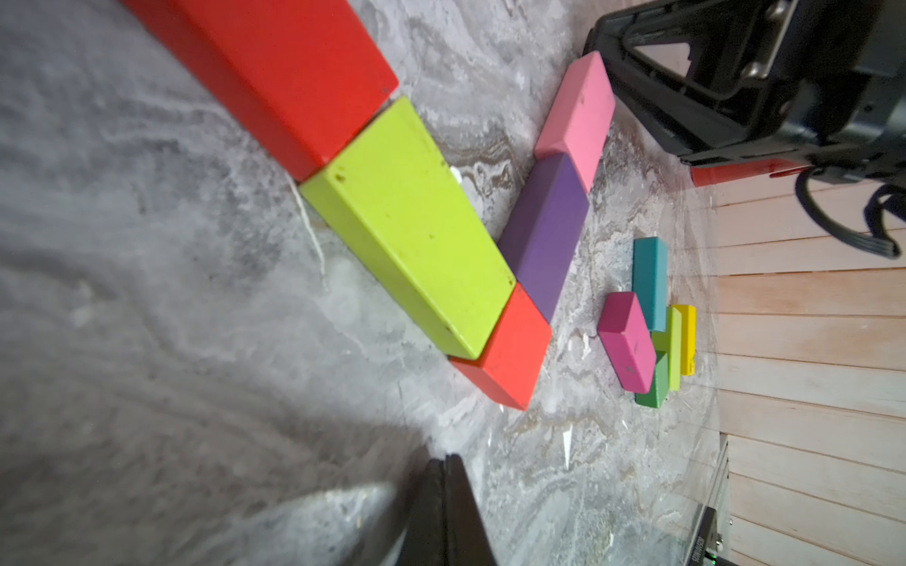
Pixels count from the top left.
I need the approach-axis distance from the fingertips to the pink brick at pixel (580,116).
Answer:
8.9 cm from the fingertips.
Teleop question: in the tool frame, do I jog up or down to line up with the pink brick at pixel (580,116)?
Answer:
Move up.
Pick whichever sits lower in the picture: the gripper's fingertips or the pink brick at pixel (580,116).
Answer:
In the picture, the gripper's fingertips appear lower than the pink brick at pixel (580,116).
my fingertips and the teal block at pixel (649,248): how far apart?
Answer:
20.1 cm, roughly.
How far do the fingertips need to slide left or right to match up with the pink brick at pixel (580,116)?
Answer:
Approximately 5.8 cm right.
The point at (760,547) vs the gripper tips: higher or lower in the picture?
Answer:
The point at (760,547) is lower in the picture.
